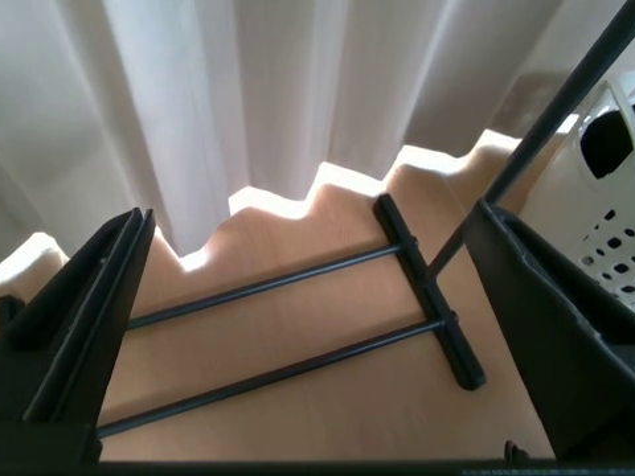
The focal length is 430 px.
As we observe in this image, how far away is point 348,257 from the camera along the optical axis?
88.6 centimetres

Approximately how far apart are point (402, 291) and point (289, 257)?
23.3 cm

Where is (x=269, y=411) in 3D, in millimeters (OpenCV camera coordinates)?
(-82, 293, 727)

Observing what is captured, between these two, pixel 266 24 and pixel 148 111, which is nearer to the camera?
pixel 148 111

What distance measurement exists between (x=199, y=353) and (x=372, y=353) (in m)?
0.312

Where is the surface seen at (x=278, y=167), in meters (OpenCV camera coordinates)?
(-0.074, -0.134, 0.819)

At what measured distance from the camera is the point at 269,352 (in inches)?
30.58

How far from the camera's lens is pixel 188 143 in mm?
597

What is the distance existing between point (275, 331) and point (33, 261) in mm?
504

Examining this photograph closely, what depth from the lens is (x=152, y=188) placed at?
0.630 m

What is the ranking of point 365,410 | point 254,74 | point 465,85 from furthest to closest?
point 465,85, point 365,410, point 254,74

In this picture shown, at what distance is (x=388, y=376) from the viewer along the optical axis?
778 mm

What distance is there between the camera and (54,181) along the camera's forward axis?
0.622 metres

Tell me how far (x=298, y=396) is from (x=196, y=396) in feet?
0.569

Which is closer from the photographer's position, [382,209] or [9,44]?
[9,44]

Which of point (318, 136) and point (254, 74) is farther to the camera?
point (318, 136)

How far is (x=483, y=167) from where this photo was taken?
1.051 m

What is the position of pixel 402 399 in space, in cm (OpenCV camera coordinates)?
(14.5, 27.8, 75.9)

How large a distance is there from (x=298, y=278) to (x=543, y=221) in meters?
0.455

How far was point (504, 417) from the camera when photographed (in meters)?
0.761

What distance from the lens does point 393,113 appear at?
2.570 ft

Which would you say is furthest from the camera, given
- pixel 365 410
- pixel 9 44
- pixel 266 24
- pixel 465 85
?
pixel 465 85

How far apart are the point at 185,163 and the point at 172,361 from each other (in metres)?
0.359
